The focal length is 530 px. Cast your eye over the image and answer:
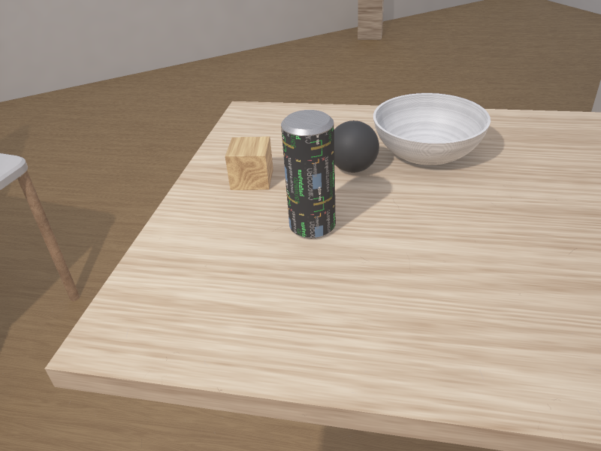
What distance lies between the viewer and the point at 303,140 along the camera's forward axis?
1.685 ft

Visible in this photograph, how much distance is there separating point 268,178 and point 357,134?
0.12 metres

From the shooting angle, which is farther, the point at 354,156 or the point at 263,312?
the point at 354,156

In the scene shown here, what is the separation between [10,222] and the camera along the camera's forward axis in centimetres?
189.8

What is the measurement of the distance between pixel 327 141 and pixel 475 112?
29.9 centimetres

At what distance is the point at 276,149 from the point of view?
0.76 meters

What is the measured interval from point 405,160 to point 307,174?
228 mm

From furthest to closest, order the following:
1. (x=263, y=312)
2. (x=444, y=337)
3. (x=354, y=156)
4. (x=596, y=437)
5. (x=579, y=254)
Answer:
(x=354, y=156), (x=579, y=254), (x=263, y=312), (x=444, y=337), (x=596, y=437)

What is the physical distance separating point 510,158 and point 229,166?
0.37 metres

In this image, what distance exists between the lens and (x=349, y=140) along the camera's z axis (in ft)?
2.15

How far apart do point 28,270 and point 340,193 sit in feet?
4.50

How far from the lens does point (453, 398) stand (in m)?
0.42

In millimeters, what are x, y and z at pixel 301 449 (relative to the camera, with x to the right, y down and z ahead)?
(2, 482, 1144)

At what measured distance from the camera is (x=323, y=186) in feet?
1.80

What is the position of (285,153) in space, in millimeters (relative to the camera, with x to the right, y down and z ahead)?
(-16, -73, 539)

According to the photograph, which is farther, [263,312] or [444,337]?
[263,312]

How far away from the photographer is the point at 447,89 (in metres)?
2.63

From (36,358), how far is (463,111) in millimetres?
1231

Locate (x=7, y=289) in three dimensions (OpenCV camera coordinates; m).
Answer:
(-0.889, 0.195, 1.608)

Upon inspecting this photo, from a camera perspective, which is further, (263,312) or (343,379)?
(263,312)

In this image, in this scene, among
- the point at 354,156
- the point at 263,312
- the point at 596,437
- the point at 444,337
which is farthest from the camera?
the point at 354,156

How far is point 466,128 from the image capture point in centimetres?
73.1

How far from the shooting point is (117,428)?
1.21 m
